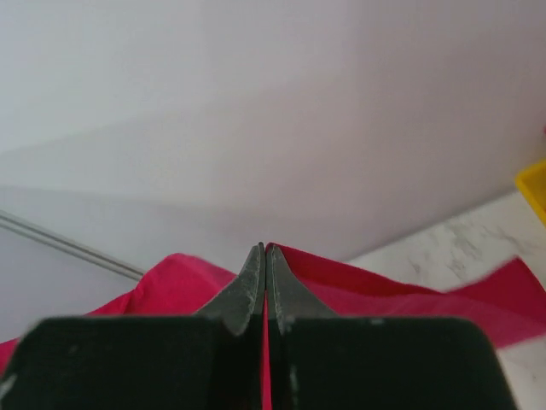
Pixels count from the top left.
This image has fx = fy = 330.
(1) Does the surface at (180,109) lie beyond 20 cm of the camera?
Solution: yes
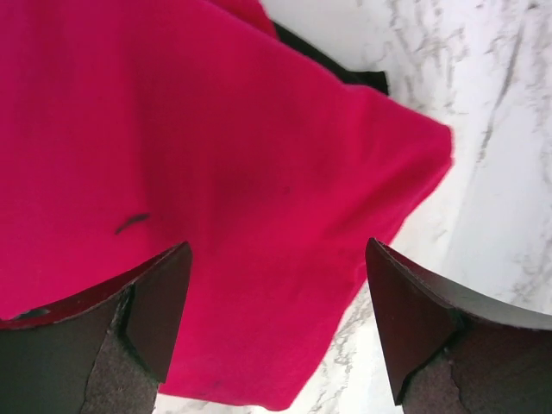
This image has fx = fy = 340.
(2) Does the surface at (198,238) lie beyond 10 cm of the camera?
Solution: yes
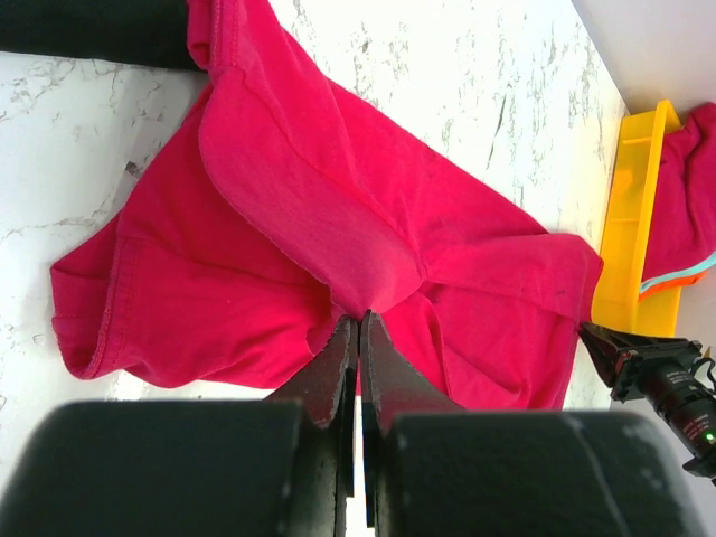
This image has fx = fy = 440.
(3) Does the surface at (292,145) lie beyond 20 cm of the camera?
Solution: yes
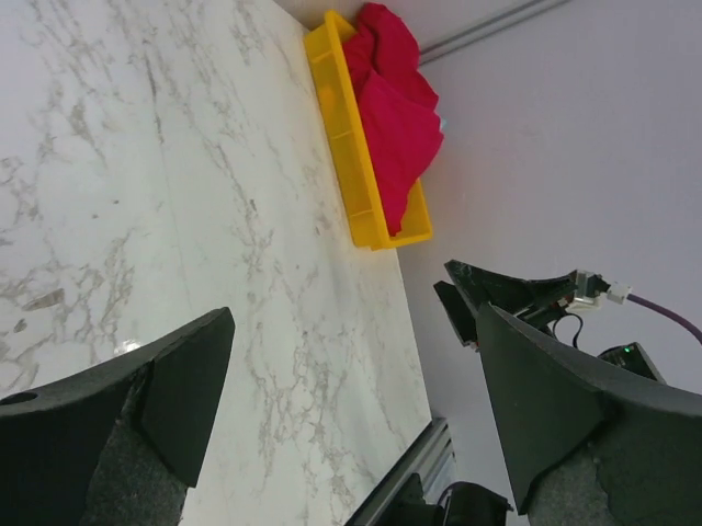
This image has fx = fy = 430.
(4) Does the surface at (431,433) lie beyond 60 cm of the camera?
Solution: yes
